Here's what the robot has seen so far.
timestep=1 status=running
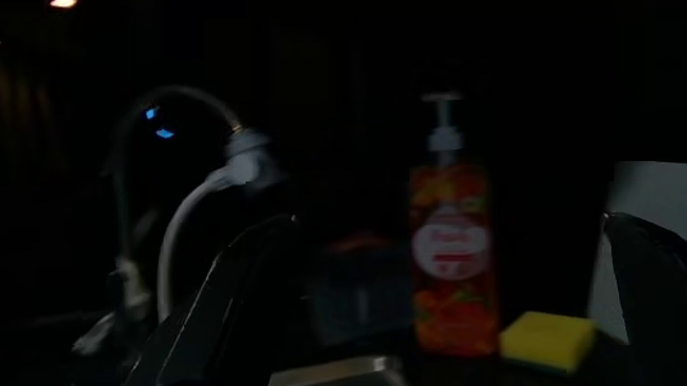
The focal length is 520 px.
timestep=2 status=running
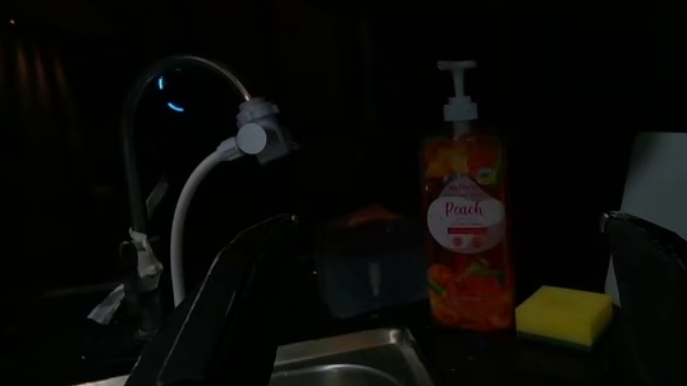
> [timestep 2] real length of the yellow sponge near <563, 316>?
roughly 85 mm
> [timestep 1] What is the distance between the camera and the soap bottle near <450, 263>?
roughly 502 mm
